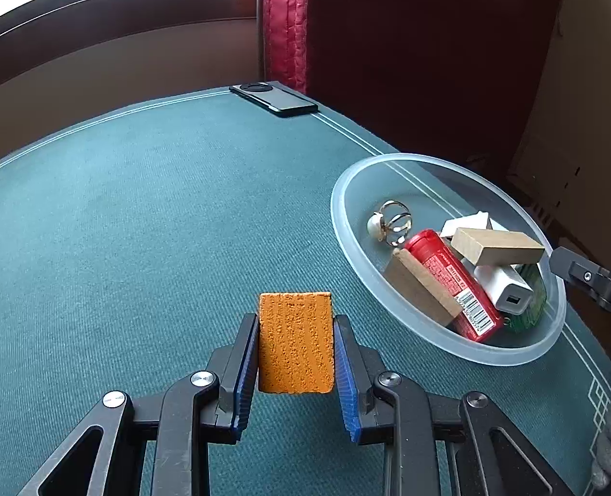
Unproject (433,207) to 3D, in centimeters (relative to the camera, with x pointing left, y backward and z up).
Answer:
(-13.3, -28.7, 4.1)

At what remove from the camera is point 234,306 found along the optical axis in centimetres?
18.2

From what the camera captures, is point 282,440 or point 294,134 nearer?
point 282,440

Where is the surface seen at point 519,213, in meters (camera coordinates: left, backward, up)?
(-0.227, -0.255, 0.035)

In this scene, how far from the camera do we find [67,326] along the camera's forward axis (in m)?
0.147

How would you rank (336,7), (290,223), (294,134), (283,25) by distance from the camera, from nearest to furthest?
1. (290,223)
2. (294,134)
3. (336,7)
4. (283,25)

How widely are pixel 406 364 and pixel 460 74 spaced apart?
87.6cm

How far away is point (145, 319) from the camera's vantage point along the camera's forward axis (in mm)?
165

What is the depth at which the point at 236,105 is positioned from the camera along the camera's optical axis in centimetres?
41.4

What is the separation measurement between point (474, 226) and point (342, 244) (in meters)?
0.118

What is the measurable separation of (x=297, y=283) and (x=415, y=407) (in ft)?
0.463

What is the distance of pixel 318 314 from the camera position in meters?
0.114

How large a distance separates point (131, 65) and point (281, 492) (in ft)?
2.337

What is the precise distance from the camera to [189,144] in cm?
31.3

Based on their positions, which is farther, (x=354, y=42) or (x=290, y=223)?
(x=354, y=42)

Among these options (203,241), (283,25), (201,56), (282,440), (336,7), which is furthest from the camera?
(201,56)

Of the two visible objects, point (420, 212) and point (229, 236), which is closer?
point (229, 236)

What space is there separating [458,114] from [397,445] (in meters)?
1.001

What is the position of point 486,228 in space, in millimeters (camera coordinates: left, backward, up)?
(-132, -188, 13)

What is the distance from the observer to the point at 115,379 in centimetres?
13.4

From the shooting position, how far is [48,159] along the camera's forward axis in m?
0.278

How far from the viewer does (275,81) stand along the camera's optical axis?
53.5 centimetres

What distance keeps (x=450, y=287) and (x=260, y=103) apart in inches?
14.86
